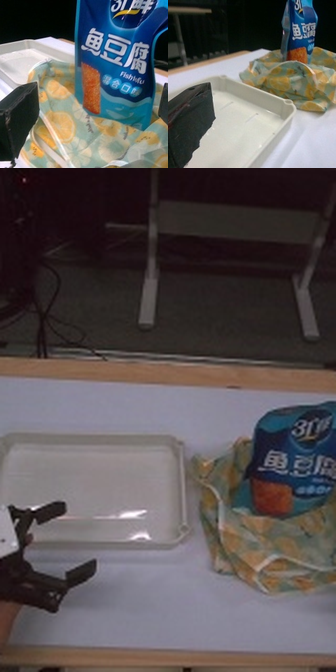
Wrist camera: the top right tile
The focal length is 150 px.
### I'm trying to tell which is farther from the camera, the crumpled yellow-patterned bag at <300, 82> or the blue snack bag at <299, 29>.
A. the blue snack bag
B. the crumpled yellow-patterned bag
A

### Could you estimate how far the empty white tray at <241, 122> is from the camera?
A. 12.8cm
B. 27.2cm
B

### Is point <168, 83> nearer to the point the photo was taken from than point <189, 57>?
A. No
B. Yes
B

### What's the z-distance of point <271, 132> from the camera?
A. 5.2cm
B. 11.5cm
C. 25.1cm
D. 54.9cm
C

### Work out how far point <234, 101> is from the camera's viewpoint.
A. 135.0cm
B. 32.8cm
C. 66.5cm
D. 16.1cm
B

### Compute the depth of point <179, 68> in camera coordinates.
A. 97.3cm
B. 52.1cm
B

### Out of point <229, 126> and point <190, 59>, which is closer in?
A. point <190, 59>
B. point <229, 126>
B

